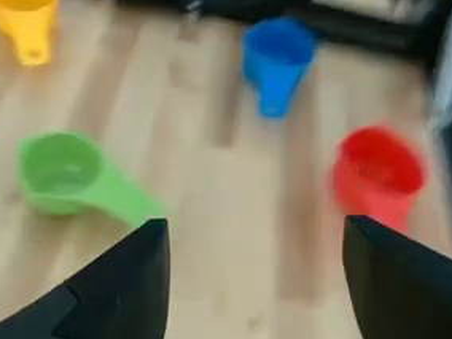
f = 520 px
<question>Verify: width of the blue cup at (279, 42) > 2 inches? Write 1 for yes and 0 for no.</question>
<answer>1</answer>
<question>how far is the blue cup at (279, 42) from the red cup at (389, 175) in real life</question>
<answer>Roughly 7.9 inches.</answer>
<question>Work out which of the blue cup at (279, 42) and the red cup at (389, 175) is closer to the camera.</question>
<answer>The red cup.</answer>
